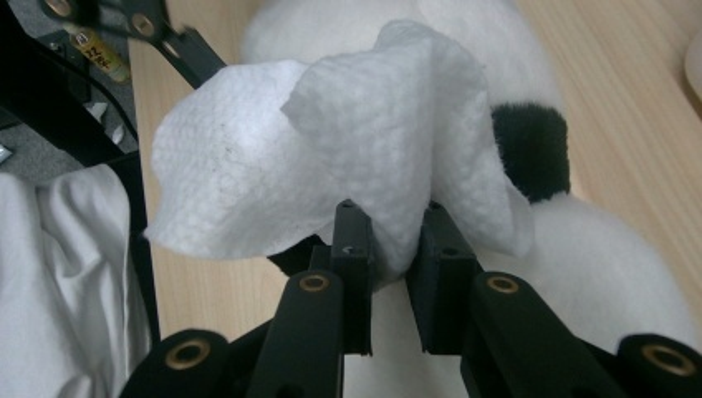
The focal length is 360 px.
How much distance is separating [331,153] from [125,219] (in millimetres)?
295

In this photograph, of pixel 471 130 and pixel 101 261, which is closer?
pixel 471 130

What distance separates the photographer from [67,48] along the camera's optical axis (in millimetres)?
1146

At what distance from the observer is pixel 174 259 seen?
21.9cm

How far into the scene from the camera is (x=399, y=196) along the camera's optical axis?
0.283 feet

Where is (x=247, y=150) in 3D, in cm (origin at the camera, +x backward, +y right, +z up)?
(-9.6, -2.8, 1.3)

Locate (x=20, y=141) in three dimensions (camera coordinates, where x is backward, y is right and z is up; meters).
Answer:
(-1.084, -1.001, 0.173)

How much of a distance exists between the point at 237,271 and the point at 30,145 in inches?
49.65

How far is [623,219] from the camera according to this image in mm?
200

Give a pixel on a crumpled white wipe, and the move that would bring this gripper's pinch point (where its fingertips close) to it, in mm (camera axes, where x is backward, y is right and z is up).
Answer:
[331,141], offset (28, -13, 20)

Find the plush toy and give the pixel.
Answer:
[596, 274]

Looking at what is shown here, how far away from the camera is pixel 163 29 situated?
0.411ft

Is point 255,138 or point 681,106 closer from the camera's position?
point 255,138

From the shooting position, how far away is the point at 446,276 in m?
0.074

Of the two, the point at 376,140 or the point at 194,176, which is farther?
the point at 194,176

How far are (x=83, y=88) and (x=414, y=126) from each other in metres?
1.369

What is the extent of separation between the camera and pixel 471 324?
0.240 feet

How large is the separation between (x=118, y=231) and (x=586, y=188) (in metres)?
0.352

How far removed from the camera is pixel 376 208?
8.9 cm
